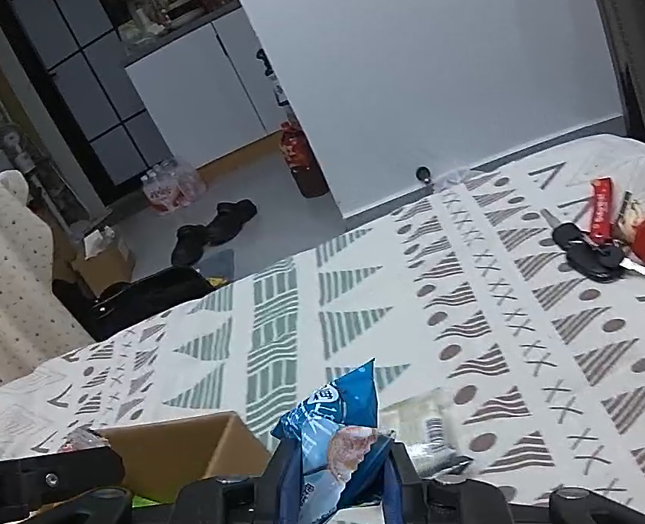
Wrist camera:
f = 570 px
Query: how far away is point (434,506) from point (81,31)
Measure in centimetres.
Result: 352.8 cm
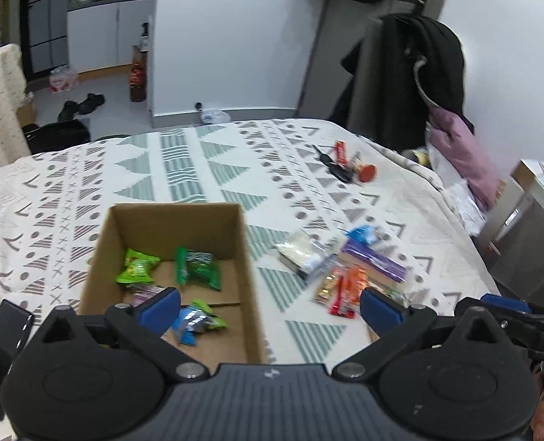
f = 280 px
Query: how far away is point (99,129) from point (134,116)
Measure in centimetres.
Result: 24.4 cm
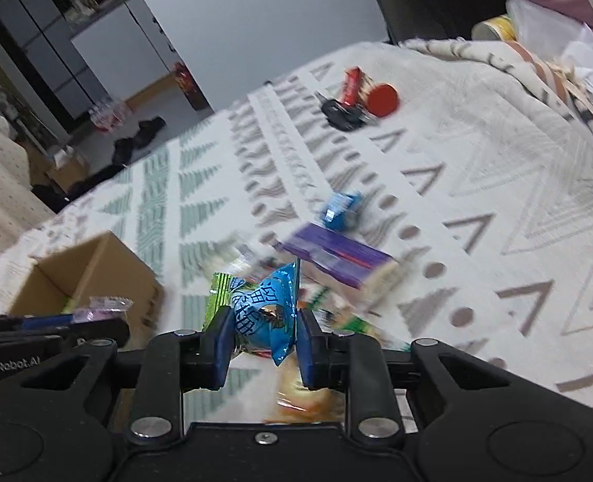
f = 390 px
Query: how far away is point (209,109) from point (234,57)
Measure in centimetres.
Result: 51.7 cm
